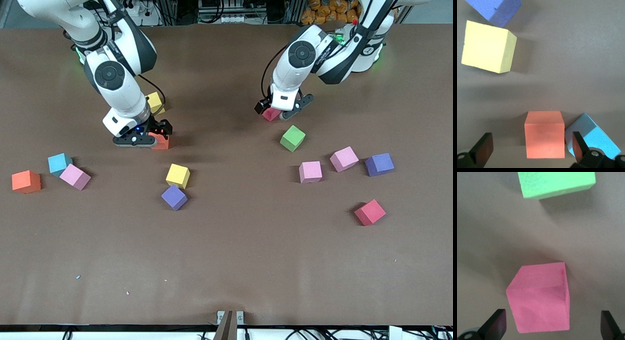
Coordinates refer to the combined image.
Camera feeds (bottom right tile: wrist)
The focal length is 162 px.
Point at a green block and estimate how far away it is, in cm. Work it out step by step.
Position in the image: (554, 175)
Endpoints: (518, 178), (595, 178)
Apparent span = 595 - 518 = 77 px
Real span ≈ 6.0 cm
Depth = focal length * real span / apparent span = 162 * 6.0 / 77 = 12.6 cm
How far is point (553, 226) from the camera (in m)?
0.197
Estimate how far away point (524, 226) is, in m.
0.198
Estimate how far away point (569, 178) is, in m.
0.123
